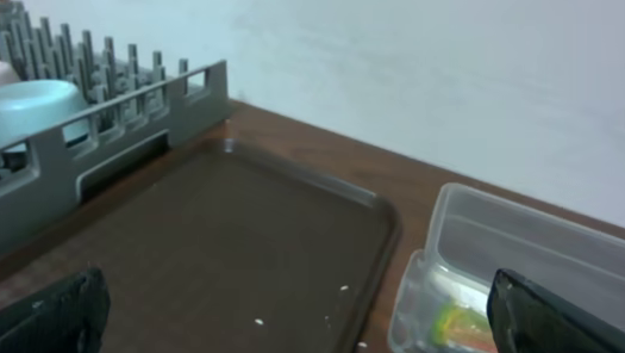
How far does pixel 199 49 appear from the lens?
2.308ft

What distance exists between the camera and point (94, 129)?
405 millimetres

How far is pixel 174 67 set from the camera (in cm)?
74.2

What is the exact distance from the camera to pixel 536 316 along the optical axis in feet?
0.26

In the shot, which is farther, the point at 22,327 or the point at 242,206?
the point at 242,206

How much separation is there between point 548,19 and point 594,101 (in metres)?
0.12

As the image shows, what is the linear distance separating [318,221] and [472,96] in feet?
0.98

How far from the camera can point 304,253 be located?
413 mm

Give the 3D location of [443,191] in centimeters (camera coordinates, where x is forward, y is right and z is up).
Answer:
(37.3, 12.3, -1.4)

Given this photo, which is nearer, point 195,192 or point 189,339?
point 189,339

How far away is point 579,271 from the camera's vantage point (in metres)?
0.38

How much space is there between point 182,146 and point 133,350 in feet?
1.02

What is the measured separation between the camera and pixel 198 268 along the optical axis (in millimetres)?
370

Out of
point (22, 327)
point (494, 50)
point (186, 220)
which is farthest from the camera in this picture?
point (494, 50)

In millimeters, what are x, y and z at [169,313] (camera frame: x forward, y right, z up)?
(326, -122, -116)

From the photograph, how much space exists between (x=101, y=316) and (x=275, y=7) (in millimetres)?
608

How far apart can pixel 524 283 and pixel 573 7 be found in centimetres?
52.9

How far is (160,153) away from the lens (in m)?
0.52

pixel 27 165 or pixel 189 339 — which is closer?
pixel 189 339

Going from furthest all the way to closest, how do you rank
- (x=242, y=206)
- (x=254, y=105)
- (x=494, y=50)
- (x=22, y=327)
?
(x=254, y=105) → (x=494, y=50) → (x=242, y=206) → (x=22, y=327)

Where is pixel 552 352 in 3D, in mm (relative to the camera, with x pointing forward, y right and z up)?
(75, 44, -32)

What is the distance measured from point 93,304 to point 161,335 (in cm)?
25.1

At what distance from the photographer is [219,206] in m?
0.45
